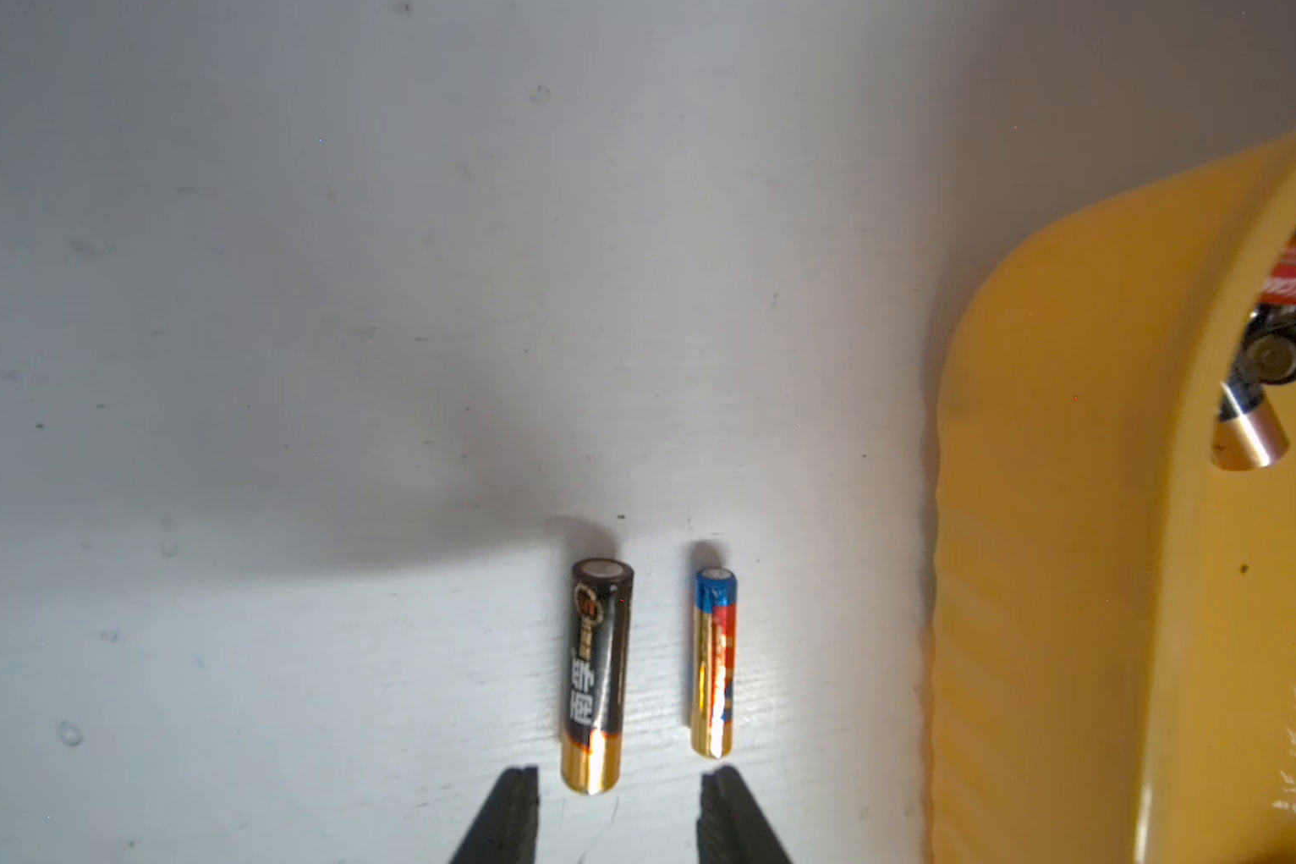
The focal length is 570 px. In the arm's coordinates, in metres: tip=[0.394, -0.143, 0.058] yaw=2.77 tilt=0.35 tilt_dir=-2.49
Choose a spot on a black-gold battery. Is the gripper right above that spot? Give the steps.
Black-gold battery: pixel (598, 684)
Spot straight below the gripper: (599, 691)
Offset right in the image ≈ 0.000 m
Offset up in the image ≈ 0.002 m
Image right, in the arm's axes = (cos(yaw), sin(yaw)) = (cos(2.77), sin(2.77)) = (-0.932, 0.363)
Image up, in the arm's axes = (-sin(yaw), cos(yaw)) = (-0.363, -0.932)
Move = offset right × image right + offset up × image up = 0.000 × (-0.932, 0.363) + 0.002 × (-0.363, -0.932) = (-0.001, -0.002) m
New position = tip + move = (0.394, -0.143) + (-0.001, -0.002) = (0.393, -0.145) m
Distance to move = √((-0.001)² + (-0.002)²) = 0.002 m
Lined up (within 0.02 m)? 0.002 < 0.02, so yes
